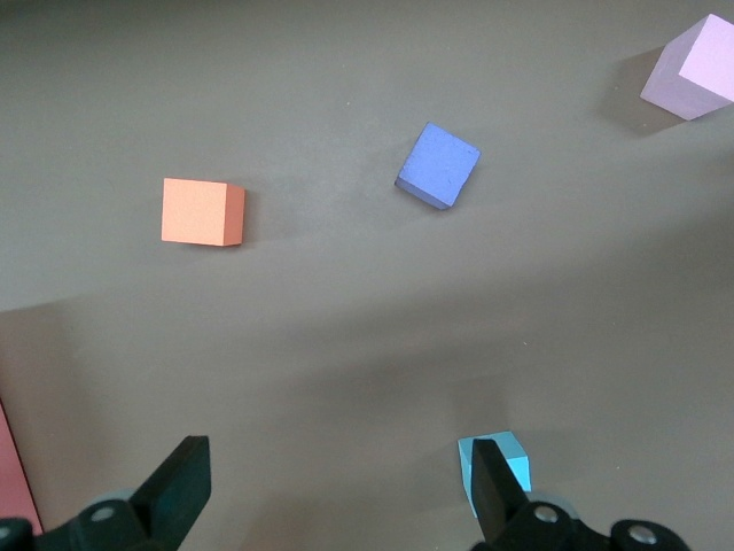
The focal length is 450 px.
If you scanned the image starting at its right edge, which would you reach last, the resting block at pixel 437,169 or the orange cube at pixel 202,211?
The orange cube.
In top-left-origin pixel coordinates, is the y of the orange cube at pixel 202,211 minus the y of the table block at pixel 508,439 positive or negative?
Negative.
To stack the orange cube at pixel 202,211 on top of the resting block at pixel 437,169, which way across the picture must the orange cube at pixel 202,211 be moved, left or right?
Right.
